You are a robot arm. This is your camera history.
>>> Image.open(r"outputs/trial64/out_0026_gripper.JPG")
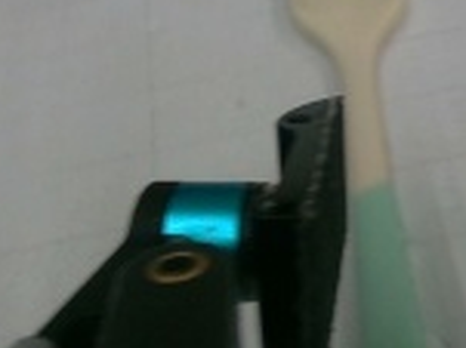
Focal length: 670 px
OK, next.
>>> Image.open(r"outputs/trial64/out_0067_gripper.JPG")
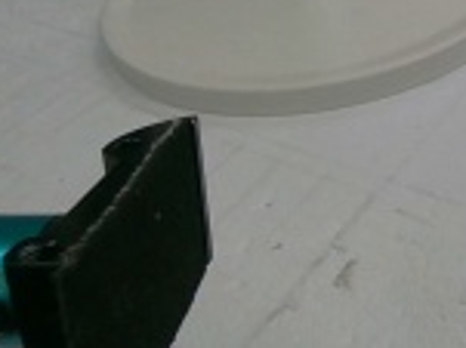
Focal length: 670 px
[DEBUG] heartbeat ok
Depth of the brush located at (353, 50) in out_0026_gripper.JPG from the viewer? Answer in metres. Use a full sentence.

The distance between the lens and the brush located at (353, 50) in out_0026_gripper.JPG is 0.18 meters.

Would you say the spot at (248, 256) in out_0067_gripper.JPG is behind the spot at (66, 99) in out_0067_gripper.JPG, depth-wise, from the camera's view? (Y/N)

N.

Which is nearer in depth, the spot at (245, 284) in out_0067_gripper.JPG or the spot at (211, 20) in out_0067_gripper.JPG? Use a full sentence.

Measured from the camera, the closer of the spot at (245, 284) in out_0067_gripper.JPG and the spot at (211, 20) in out_0067_gripper.JPG is the spot at (245, 284) in out_0067_gripper.JPG.

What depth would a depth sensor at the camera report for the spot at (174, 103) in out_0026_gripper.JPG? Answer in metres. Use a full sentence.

The spot at (174, 103) in out_0026_gripper.JPG is at a depth of 0.18 meters.

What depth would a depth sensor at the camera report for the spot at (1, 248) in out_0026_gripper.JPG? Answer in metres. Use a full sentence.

The camera's distance to the spot at (1, 248) in out_0026_gripper.JPG comes out to 0.17 meters.

